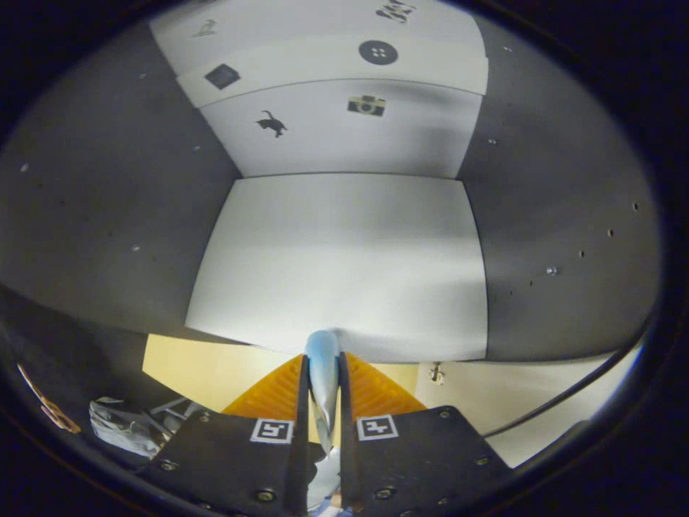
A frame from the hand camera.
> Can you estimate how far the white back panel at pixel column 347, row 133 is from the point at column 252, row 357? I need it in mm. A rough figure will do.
567 millimetres
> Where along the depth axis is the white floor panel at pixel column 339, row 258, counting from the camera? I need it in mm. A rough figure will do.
256 millimetres
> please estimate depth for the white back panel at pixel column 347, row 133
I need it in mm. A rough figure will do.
267 millimetres
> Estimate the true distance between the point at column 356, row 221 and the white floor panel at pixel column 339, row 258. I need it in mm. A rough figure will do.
58 millimetres
